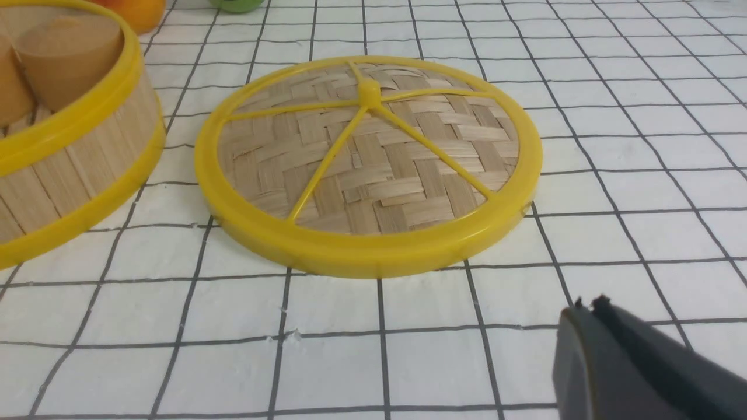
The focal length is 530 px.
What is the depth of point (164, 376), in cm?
23.8
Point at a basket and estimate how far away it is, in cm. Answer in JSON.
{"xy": [76, 157], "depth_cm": 28.5}
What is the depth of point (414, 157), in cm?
30.5
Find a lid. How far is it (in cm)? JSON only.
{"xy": [368, 164], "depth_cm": 30.0}
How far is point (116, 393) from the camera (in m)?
0.23
